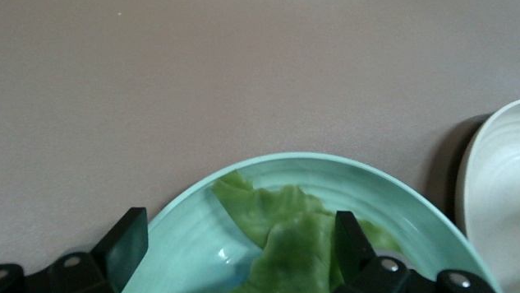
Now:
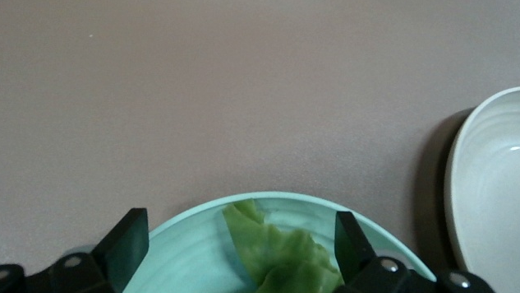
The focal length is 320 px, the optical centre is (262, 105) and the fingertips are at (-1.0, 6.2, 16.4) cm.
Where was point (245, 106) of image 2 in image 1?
[267, 96]
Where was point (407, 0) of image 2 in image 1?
[430, 2]
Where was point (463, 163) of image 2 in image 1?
[475, 167]
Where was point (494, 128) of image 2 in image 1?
[507, 136]
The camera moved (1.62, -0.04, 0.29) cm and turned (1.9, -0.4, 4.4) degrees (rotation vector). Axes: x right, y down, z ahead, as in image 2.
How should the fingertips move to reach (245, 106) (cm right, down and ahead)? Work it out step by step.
In image 1: (267, 96)
Lens distortion: small
Corrected for the turn = (267, 96) rotated by (-1.9, 0.4, -4.4) degrees = (269, 106)
Parallax in x = 269 - 245 = 24 px
Pixels from centre = 269 - 262 = 7 px
Depth = (focal length · move right - pixels from centre · move ahead) / parallax = (320 · 1.62 - 7 · 0.29) / 24 = (518.4 - 2.03) / 24 = 516.37 / 24 = 21.5 cm
Right of the camera = (x - centre x) · depth / focal length = (245 - 262) · 21.5 / 320 = -1.1 cm
Down from the camera = (y - centre y) · depth / focal length = (106 - 105) · 21.5 / 320 = 0.1 cm
Offset = (right, down, depth) - fingertips = (-1.1, 0.1, 21.5) - (-1.0, 6.2, 16.4) = (-0.1, -6.1, 5.1) cm
Between the fingers? no
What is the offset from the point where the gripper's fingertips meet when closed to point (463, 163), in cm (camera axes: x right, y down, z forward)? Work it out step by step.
In image 1: (475, 167)
Lens distortion: small
Corrected for the turn = (475, 167) rotated by (-1.9, 0.4, -4.4) degrees = (484, 162)
Parallax in x = 484 - 463 = 21 px
Pixels from centre = 484 - 262 = 222 px
Depth = (focal length · move right - pixels from centre · move ahead) / parallax = (320 · 1.62 - 222 · 0.29) / 21 = (518.4 - 64.38) / 21 = 454.02 / 21 = 21.6 cm
Right of the camera ≈ 13.8 cm
Down from the camera ≈ 3.9 cm
Offset = (right, down, depth) - fingertips = (13.8, 3.9, 21.6) - (-1.0, 6.2, 16.4) = (14.8, -2.3, 5.2) cm
Between the fingers? no
